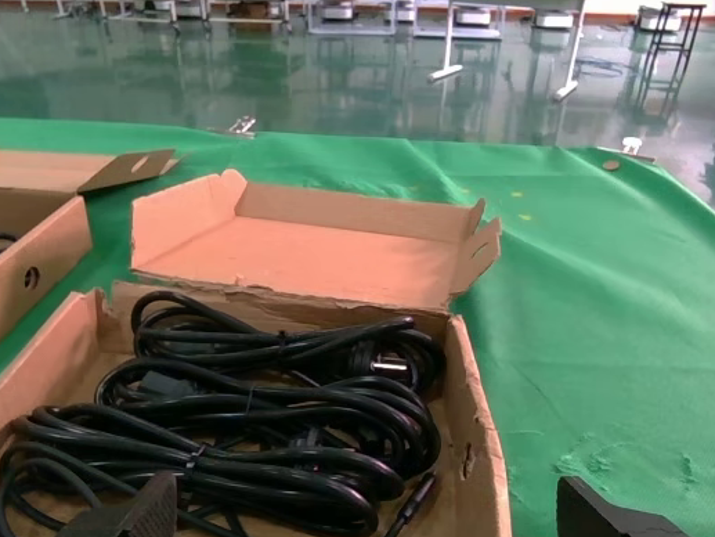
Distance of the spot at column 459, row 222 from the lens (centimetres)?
48.9 cm
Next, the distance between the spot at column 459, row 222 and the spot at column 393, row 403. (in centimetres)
24.8 cm
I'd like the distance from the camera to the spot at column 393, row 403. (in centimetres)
28.0 cm
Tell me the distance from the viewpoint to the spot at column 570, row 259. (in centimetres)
46.5 cm
